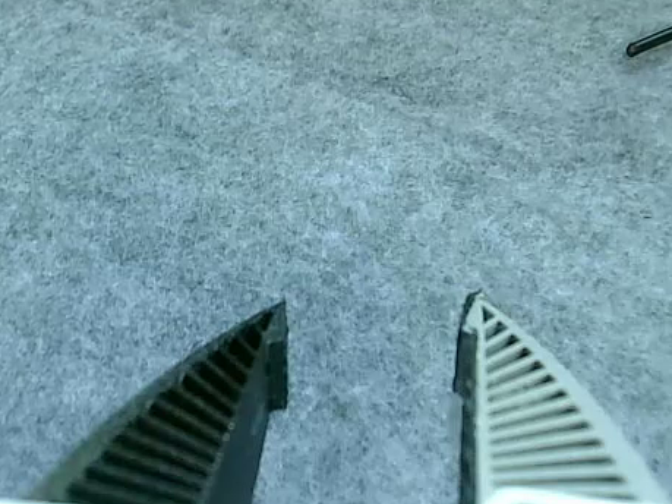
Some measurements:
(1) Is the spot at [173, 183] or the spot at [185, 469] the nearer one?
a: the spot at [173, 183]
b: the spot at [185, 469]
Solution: b: the spot at [185, 469]
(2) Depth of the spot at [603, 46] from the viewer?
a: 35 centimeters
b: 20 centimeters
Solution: b: 20 centimeters
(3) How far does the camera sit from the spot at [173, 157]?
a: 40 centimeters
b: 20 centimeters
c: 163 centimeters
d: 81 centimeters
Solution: b: 20 centimeters
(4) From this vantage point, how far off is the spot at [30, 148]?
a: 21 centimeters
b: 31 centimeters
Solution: a: 21 centimeters
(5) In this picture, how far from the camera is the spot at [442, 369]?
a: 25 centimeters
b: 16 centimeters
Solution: b: 16 centimeters
